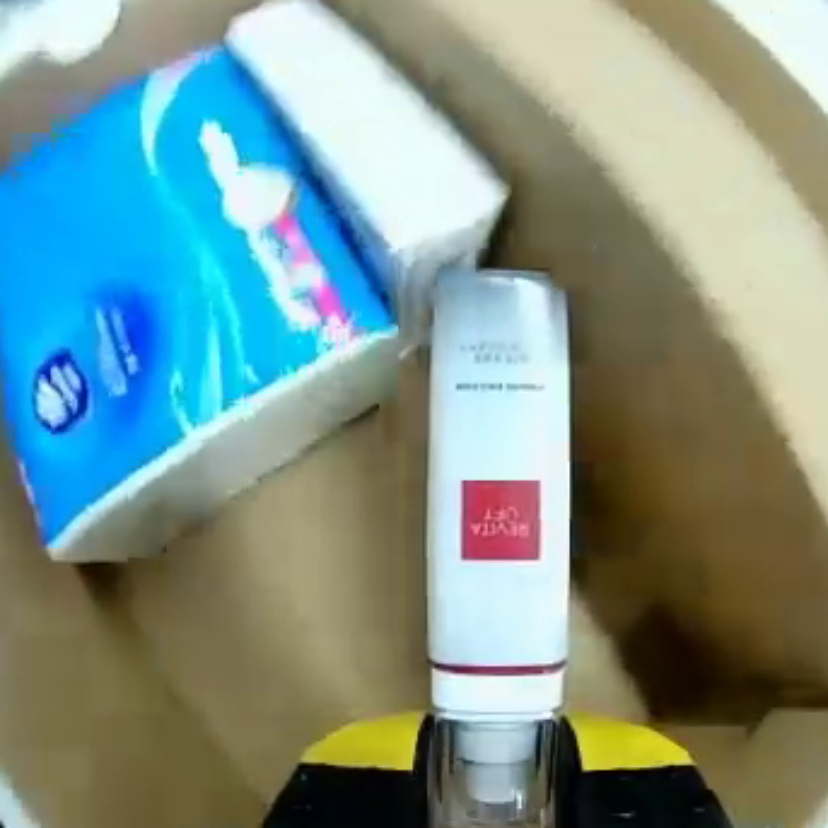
[request] After turning the image 90 degrees counterclockwise, is the blue EDI wipes pack above or below the white bottle @ x=498, y=462?
[reply] Below.
[request] A pointer held at the blue EDI wipes pack should indicate the white bottle @ x=498, y=462. Which way in the image does it aim horizontally, left or right?
[reply] Right.
[request] Which way should I slide the picture under the crop box to centre the carton @ x=756, y=515, right or left?
[reply] Left.
